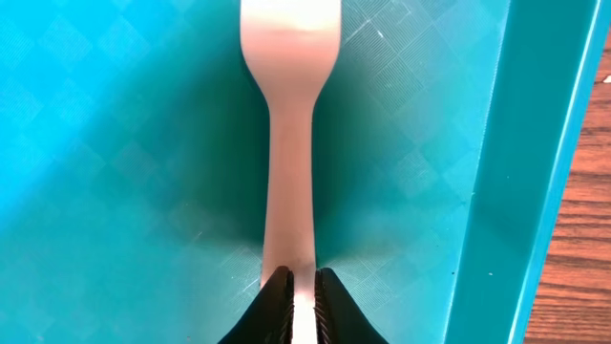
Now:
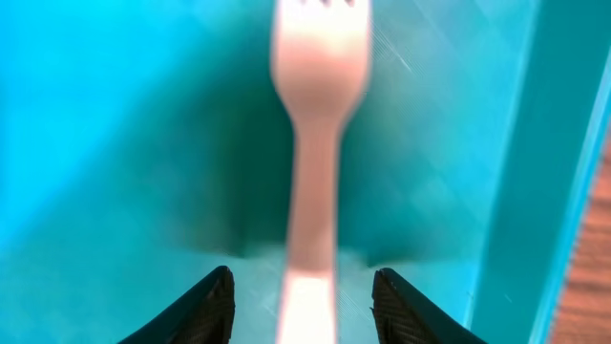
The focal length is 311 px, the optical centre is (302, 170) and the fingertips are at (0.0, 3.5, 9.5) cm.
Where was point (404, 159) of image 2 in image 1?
[383, 134]
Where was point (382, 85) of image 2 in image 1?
[359, 59]
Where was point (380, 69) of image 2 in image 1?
[356, 40]
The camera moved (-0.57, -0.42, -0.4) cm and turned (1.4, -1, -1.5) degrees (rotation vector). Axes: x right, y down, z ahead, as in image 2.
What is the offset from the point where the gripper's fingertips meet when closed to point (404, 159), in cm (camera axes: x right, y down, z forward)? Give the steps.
Match in image 1: (383, 134)
Lens distortion: small
Without the rotation = (383, 134) rotated by (-1.4, 1, 1.5) degrees = (389, 144)
Shift in x = 389 - 404 = -15 px
Pixels from centre = 389 - 302 = 87 px
Depth = (focal length * move right - pixels from centre * move ahead) / shift = (311 * (-0.57) - 87 * (-0.4)) / (-15) = (-177.27 - (-34.8)) / (-15) = -142.47 / (-15) = 9.5 cm
Right of the camera = (x - centre x) * depth / focal length = (404 - 302) * 9.5 / 311 = 3.1 cm
Down from the camera = (y - centre y) * depth / focal length = (159 - 170) * 9.5 / 311 = -0.3 cm
Offset = (right, down, depth) - fingertips = (3.1, -0.3, 9.5) - (0.0, 3.5, 9.5) = (3.1, -3.8, 0.0) cm
Would closing now pinch that exact spot? no
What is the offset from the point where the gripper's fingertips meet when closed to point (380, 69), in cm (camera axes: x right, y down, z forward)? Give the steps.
Match in image 1: (356, 40)
Lens distortion: small
Without the rotation = (356, 40) rotated by (-1.4, 1, 1.5) degrees = (364, 50)
Shift in y = 50 - 69 = -19 px
Pixels from centre = 50 - 170 = -120 px
Depth = (focal length * move down - pixels from centre * move ahead) / shift = (311 * (-0.42) - (-120) * (-0.4)) / (-19) = (-130.62 - 48) / (-19) = -178.62 / (-19) = 9.4 cm
Right of the camera = (x - centre x) * depth / focal length = (380 - 302) * 9.4 / 311 = 2.4 cm
Down from the camera = (y - centre y) * depth / focal length = (69 - 170) * 9.4 / 311 = -3.1 cm
Offset = (right, down, depth) - fingertips = (2.4, -3.1, 9.4) - (0.0, 3.5, 9.5) = (2.4, -6.6, -0.1) cm
Would closing now pinch that exact spot? no
